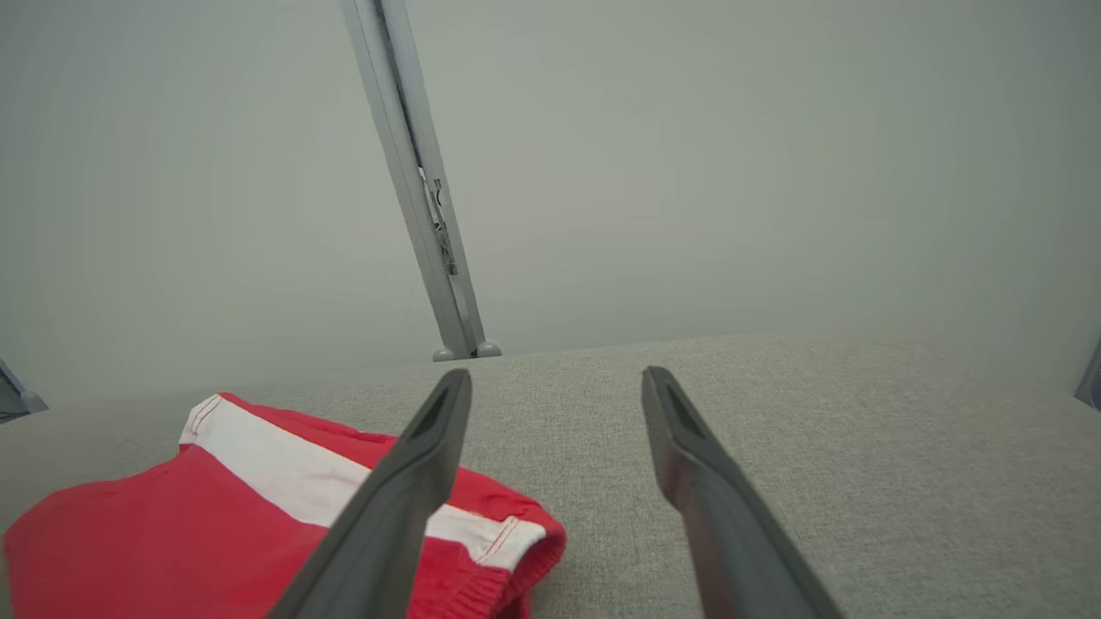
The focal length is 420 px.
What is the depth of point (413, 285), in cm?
68.1
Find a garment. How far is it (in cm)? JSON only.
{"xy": [171, 533], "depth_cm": 22.6}
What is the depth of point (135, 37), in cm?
53.4
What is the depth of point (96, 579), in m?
0.204
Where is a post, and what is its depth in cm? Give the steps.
Location: (421, 190)
Endpoints: (393, 185), (445, 171)
Span in pixels = √((445 − 393)² + (185 − 171)²) = 54 px
Actual span ≈ 7.7 cm
Distance from the camera = focal length × actual span / span in pixels = 420 × 7.7 / 54 = 59.9 cm
